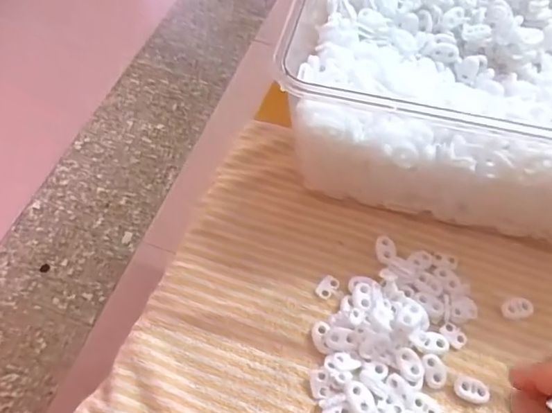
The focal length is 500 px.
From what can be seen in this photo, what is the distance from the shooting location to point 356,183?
0.37 meters

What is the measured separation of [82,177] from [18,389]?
419mm

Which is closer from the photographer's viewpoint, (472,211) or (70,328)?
(472,211)

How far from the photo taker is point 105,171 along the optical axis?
1029 mm

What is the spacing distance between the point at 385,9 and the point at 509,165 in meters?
0.18

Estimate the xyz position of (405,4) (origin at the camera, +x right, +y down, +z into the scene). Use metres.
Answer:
(0.109, -0.171, 0.419)

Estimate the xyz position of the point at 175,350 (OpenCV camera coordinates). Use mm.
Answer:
(-69, 99, 339)

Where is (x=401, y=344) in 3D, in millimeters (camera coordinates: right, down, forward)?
(84, 92, 332)

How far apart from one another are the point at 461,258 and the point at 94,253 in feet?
2.41

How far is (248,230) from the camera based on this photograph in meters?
0.38

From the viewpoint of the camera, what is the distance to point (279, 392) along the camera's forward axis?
1.075 ft

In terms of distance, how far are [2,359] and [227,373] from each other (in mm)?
655

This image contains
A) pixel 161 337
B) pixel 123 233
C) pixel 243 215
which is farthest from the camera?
pixel 123 233

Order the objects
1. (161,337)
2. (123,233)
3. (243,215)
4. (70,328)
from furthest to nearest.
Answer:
1. (123,233)
2. (70,328)
3. (243,215)
4. (161,337)

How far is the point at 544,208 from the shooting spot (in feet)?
1.10

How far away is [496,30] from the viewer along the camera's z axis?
0.41 metres

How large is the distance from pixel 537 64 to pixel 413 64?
100 millimetres

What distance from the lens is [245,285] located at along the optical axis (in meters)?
0.37

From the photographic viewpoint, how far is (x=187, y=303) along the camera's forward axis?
0.36 m

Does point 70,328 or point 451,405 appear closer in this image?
point 451,405

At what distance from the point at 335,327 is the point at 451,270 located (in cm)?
10.2

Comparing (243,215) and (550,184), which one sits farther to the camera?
(243,215)

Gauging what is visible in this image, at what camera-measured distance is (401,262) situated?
0.37 m
